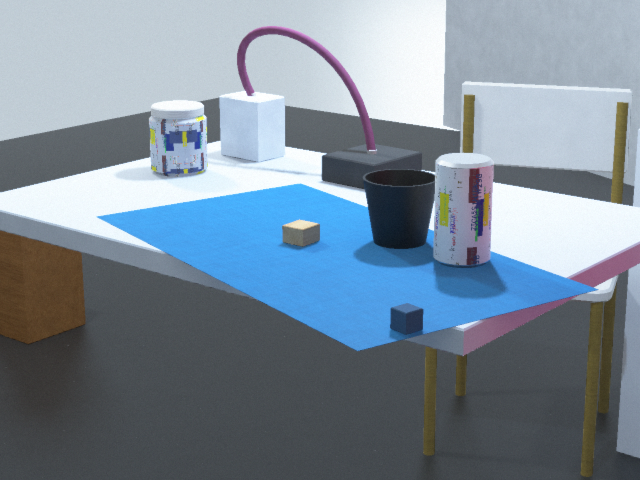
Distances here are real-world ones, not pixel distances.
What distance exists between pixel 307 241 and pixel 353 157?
322 millimetres

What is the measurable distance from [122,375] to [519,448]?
1152mm

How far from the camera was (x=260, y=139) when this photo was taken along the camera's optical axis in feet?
6.49

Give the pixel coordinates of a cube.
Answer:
[406, 318]

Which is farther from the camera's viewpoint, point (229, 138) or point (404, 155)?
point (229, 138)

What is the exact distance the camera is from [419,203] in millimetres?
1516

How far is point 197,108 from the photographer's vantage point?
74.25 inches

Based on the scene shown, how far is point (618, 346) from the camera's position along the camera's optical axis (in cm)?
381.2

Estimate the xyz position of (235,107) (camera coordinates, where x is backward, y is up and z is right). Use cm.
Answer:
(-199.3, 20.6, -13.2)

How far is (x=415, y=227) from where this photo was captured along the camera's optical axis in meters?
1.53

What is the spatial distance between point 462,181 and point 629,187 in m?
4.43

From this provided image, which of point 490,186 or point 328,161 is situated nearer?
point 490,186

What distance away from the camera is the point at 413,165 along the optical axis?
1867mm

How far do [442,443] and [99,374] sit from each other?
1033 mm

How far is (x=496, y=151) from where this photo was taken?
326.0 centimetres

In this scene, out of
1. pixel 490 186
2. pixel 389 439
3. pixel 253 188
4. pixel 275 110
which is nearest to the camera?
pixel 490 186

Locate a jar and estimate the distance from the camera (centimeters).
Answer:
(178,138), 187.8 centimeters

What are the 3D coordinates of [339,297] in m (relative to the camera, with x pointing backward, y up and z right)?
(-1.365, -0.061, 0.021)

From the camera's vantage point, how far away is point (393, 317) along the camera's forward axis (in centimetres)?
126.4
